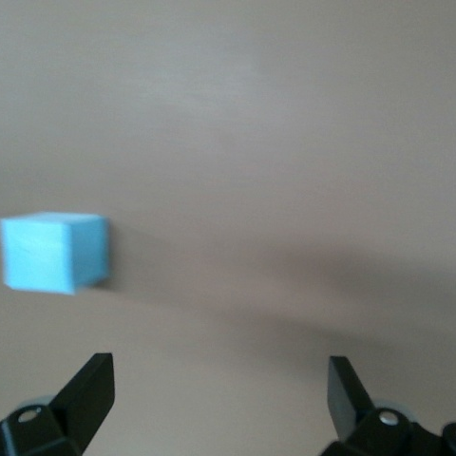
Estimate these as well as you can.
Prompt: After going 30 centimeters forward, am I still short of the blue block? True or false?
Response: False

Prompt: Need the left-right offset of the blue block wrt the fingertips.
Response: 15.4 centimeters to the left

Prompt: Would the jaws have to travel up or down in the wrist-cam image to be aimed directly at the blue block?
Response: Up

